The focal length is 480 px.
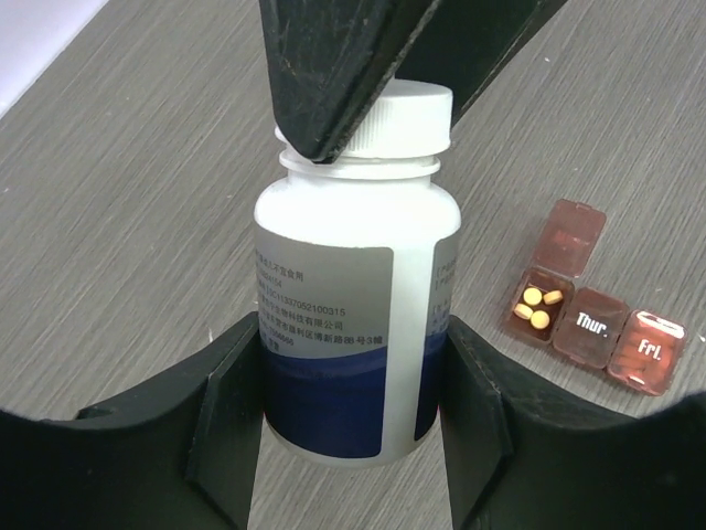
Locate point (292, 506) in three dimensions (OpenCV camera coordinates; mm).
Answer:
(-34, 139, 273)

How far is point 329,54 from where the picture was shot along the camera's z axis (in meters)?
0.08

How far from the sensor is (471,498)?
0.10 metres

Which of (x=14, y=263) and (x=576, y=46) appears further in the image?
(x=14, y=263)

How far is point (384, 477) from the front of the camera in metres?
0.27

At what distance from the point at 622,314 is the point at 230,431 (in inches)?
8.86

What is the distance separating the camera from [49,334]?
1.156 feet

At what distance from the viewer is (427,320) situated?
4.10 inches

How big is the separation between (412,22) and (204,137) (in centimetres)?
34.5

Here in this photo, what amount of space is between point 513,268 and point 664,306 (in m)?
0.09

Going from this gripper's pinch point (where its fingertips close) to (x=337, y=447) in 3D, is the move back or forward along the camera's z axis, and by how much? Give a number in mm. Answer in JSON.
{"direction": "back", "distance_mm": 33}

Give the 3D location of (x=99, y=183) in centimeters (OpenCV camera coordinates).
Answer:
(-20.8, -6.7, 39.3)

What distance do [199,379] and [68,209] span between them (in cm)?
36.8

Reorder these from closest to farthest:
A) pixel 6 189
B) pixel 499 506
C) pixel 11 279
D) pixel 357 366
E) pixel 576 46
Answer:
pixel 499 506
pixel 357 366
pixel 576 46
pixel 11 279
pixel 6 189

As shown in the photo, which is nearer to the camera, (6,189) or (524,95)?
(524,95)

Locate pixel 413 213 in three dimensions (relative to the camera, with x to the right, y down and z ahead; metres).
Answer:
(0.012, -0.010, 0.094)

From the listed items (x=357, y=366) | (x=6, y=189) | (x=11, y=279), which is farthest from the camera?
(x=6, y=189)

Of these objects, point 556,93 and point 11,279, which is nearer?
point 556,93

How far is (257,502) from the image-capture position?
27.8 cm

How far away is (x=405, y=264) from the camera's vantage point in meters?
0.09

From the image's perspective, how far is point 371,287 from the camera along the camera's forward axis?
94 millimetres

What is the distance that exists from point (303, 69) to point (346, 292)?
4.2 cm

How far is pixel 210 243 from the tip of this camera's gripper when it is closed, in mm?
227

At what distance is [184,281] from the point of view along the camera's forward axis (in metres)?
0.34

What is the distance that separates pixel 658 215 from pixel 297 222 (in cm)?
27.3

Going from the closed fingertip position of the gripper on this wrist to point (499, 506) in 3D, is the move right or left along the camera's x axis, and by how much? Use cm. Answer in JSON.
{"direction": "right", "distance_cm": 2.6}

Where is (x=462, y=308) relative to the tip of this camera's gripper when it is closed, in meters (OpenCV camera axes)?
(0.068, 0.008, 0.142)
